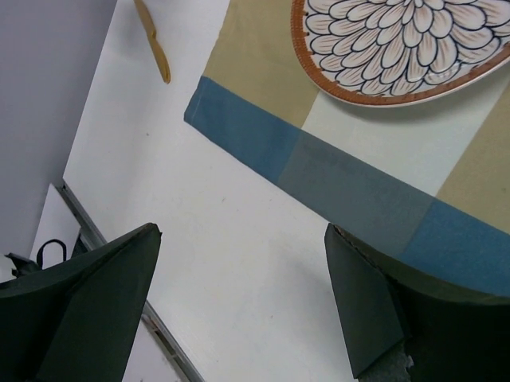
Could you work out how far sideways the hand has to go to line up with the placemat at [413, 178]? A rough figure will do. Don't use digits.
one hundred thirty-three millimetres right

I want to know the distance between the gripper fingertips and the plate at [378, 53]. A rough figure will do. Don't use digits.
two hundred eighteen millimetres

